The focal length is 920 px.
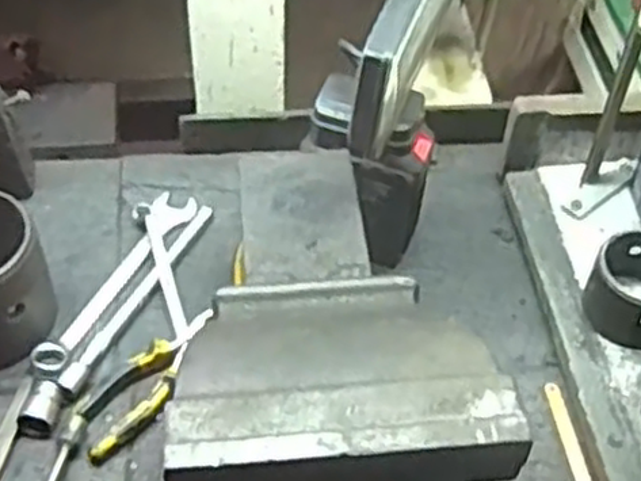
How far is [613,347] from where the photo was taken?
852mm

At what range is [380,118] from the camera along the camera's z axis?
0.719 metres

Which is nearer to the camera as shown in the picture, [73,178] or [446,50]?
[73,178]

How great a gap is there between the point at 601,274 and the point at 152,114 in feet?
2.758

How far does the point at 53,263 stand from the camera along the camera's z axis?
0.938m

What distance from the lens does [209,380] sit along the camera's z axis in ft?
1.755

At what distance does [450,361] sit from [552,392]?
1.130 feet

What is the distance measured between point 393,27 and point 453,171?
0.381 meters

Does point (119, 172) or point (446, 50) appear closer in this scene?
point (119, 172)

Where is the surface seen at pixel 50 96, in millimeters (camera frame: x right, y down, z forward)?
(-384, -204, 1315)

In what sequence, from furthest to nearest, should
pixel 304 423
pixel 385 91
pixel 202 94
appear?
pixel 202 94
pixel 385 91
pixel 304 423

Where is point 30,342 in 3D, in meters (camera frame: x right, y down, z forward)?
(-0.273, 0.096, 0.870)

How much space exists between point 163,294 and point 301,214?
8.11 inches

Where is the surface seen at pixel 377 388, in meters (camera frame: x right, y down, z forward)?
(0.033, 0.084, 0.526)

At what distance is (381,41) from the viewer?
690 mm

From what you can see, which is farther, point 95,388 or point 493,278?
point 493,278

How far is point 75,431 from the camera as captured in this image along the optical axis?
79.8 cm

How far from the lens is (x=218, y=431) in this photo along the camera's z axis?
0.503m

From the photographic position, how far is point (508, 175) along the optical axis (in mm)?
1007

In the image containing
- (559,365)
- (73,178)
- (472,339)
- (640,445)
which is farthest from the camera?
(73,178)

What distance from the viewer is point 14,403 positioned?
31.77 inches

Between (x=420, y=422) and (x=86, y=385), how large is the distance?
0.420 metres

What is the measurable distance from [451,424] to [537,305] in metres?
0.436
